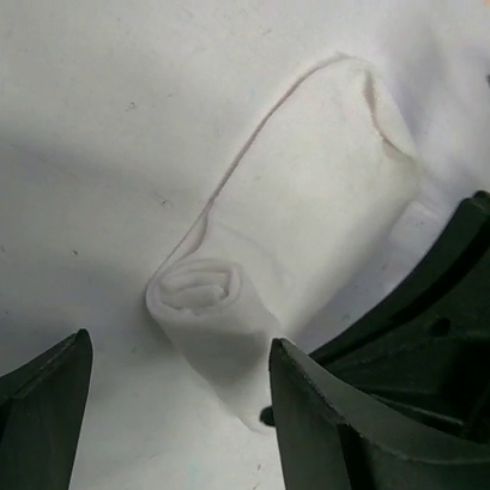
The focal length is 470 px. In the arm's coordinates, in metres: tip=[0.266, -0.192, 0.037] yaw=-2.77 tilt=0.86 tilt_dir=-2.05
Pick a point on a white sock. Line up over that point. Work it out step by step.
White sock: pixel (321, 182)
Where the gripper would land: (130, 317)
Gap right in the image ≈ 0.100 m
Gap up in the image ≈ 0.041 m
Image right, in the arm's axes = (cos(yaw), sin(yaw)) = (cos(-2.77), sin(-2.77)) = (-0.932, -0.363)
Image up, in the arm's axes = (-sin(yaw), cos(yaw)) = (0.363, -0.932)
Move = gap right × image right + gap up × image up = 0.100 × (-0.932, -0.363) + 0.041 × (0.363, -0.932) = (-0.078, -0.075) m
New position = tip + move = (0.266, -0.192) + (-0.078, -0.075) = (0.188, -0.267) m
Distance to move = √((-0.078)² + (-0.075)²) = 0.108 m
Already lined up (within 0.02 m)? 0.108 ≥ 0.02, so no
